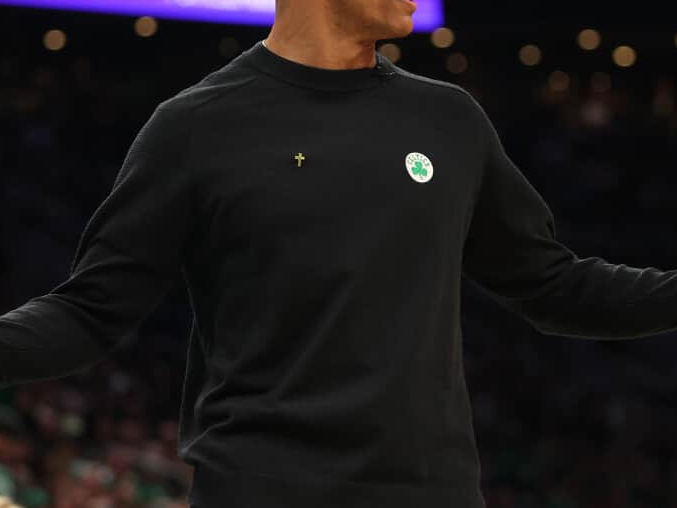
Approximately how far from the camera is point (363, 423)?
5.02 metres

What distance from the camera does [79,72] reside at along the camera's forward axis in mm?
57680

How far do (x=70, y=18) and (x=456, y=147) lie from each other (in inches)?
1828

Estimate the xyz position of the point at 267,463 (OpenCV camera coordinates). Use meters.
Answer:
(-0.10, 0.28, 5.03)

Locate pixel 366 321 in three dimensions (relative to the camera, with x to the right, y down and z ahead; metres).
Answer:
(0.04, 0.09, 5.11)

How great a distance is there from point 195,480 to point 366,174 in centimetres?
50

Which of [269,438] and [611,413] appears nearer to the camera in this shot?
[269,438]

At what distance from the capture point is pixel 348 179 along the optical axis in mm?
5230

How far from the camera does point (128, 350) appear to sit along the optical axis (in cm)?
4184

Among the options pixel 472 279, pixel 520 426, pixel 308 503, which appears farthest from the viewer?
pixel 520 426

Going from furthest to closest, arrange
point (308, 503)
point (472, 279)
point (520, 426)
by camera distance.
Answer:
point (520, 426) → point (472, 279) → point (308, 503)

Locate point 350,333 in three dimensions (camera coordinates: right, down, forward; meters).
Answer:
(0.02, 0.11, 5.10)

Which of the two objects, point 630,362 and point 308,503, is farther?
point 630,362

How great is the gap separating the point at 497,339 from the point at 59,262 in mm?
7846

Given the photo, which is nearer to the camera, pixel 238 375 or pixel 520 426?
pixel 238 375

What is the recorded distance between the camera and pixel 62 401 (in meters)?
34.0

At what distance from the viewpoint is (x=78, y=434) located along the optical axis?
106 ft

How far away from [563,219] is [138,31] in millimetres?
7328

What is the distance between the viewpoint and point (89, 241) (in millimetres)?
5498

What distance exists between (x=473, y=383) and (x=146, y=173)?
4074 centimetres

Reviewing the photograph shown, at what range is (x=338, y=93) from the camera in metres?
5.49

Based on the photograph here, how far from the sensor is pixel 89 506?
2387 cm

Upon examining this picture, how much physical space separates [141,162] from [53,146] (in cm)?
4243
